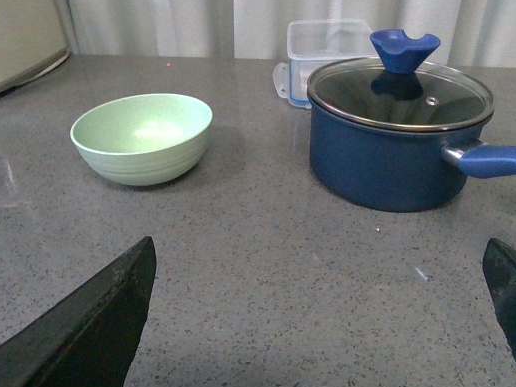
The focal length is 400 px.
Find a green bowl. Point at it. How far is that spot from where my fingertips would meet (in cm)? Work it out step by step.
Where the fingertips would meet: at (310, 248), depth ≈ 10.0 cm
Green bowl: at (141, 137), depth ≈ 43.3 cm
Ahead = object depth − fingertip depth = 43.3 − 10.0 = 33.3 cm
Right of the fingertips ≈ -15.8 cm
Down from the fingertips ≈ -4.6 cm
Total distance = √(ahead² + right² + down²) = √(33.3² + (-15.8)² + (-4.6)²) = 37.1 cm
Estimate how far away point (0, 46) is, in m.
0.556
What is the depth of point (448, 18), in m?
0.664
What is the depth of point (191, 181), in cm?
38.9
